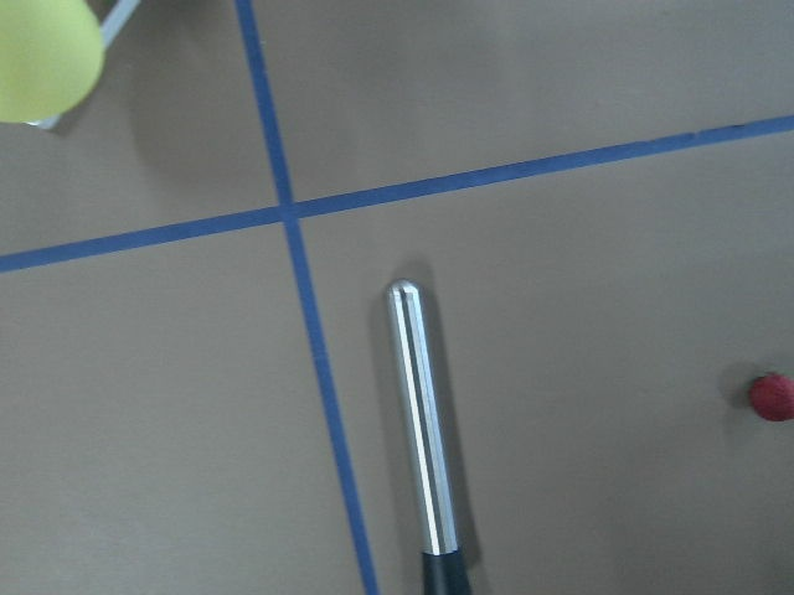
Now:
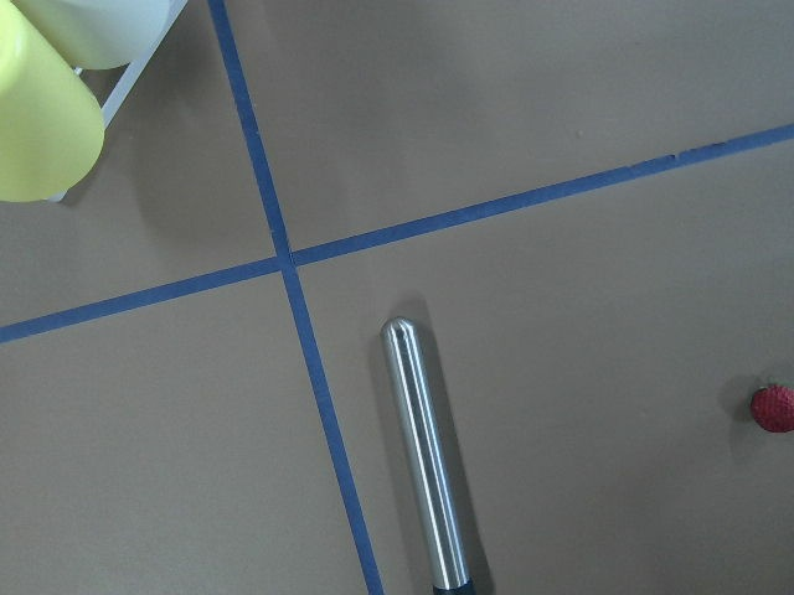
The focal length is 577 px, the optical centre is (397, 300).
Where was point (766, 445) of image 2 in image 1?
[760, 431]
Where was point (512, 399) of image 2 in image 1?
[512, 370]
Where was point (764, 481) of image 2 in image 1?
[755, 466]
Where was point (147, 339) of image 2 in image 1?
[138, 283]
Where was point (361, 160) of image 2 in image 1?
[374, 110]
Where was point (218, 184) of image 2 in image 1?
[222, 124]
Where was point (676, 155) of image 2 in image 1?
[696, 133]
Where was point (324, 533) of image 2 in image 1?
[312, 493]
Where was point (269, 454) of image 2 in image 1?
[260, 410]
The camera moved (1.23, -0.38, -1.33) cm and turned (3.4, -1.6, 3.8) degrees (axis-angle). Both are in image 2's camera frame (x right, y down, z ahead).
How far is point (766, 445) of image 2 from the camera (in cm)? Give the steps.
Same point in image 1: (760, 431)
Lens distortion: small
With the camera's turn undone = (760, 431) rotated by (-3.4, 1.6, -3.8) degrees = (798, 444)
Disparity in x = 798 - 766 = 32 px
Pixels from centre = 798 - 397 = 401 px
Depth = (focal length * move right - pixels from centre * move ahead) / disparity = (577 * 1.23 - 401 * (-1.33)) / 32 = (709.71 - (-533.33)) / 32 = 1243.04 / 32 = 38.8 cm
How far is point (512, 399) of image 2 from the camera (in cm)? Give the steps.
Same point in image 1: (512, 370)
Lens distortion: small
With the camera's turn undone = (512, 370) rotated by (-3.4, 1.6, -3.8) degrees = (536, 397)
Disparity in x = 536 - 512 = 24 px
Pixels from centre = 536 - 397 = 139 px
Depth = (focal length * move right - pixels from centre * move ahead) / disparity = (577 * 1.23 - 139 * (-1.33)) / 24 = (709.71 - (-184.87)) / 24 = 894.58 / 24 = 37.3 cm
